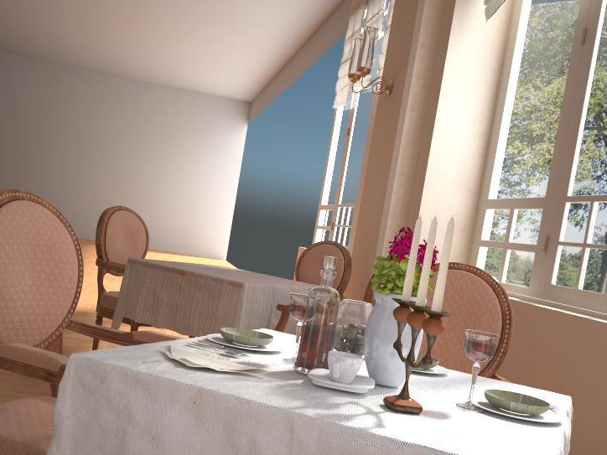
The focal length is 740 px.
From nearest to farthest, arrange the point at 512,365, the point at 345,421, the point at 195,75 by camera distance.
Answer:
1. the point at 345,421
2. the point at 512,365
3. the point at 195,75

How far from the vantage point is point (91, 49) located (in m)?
15.6

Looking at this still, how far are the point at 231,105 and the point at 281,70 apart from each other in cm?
452

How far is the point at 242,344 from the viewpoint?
5.13 ft

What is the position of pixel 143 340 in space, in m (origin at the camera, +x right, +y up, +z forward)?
(-0.41, -0.29, 1.91)

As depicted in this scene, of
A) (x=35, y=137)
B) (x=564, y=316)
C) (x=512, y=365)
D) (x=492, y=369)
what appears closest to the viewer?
(x=492, y=369)

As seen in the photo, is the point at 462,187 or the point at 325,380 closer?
the point at 325,380

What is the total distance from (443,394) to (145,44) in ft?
45.2

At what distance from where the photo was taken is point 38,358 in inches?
56.7

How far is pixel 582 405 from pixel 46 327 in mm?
1994

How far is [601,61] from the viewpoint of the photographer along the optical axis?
3.39 meters

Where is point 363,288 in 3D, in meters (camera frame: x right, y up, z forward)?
(0.37, -0.38, 4.62)

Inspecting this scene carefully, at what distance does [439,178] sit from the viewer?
14.2 ft

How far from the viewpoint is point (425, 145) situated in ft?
14.5

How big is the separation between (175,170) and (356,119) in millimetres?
11421

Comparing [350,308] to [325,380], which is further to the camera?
[350,308]

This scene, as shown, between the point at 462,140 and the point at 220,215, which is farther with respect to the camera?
the point at 220,215

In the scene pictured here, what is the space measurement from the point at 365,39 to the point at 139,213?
14.4m

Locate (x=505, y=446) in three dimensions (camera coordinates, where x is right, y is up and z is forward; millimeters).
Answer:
(296, -321, 1073)

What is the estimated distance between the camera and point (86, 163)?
1800 cm

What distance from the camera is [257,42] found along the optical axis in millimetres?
12628

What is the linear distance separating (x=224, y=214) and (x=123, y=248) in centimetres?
1432

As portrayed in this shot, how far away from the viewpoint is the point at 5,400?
10.6ft
